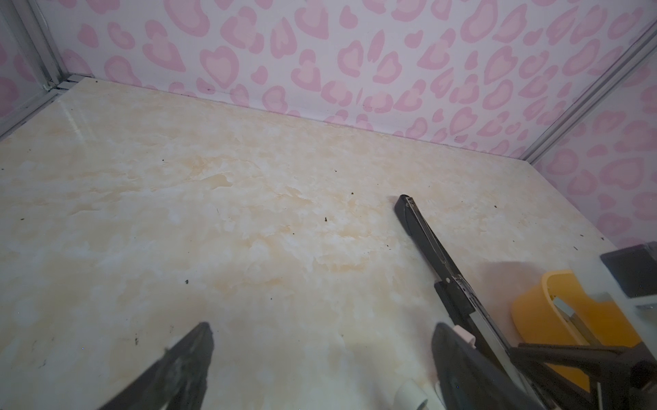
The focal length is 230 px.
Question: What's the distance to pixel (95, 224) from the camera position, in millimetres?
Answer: 258 mm

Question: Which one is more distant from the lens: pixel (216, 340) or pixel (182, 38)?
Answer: pixel (182, 38)

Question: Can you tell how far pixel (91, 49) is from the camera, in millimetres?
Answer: 425 mm

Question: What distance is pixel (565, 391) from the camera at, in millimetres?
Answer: 205 mm

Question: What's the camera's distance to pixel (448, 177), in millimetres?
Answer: 520 mm

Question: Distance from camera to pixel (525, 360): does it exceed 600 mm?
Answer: no

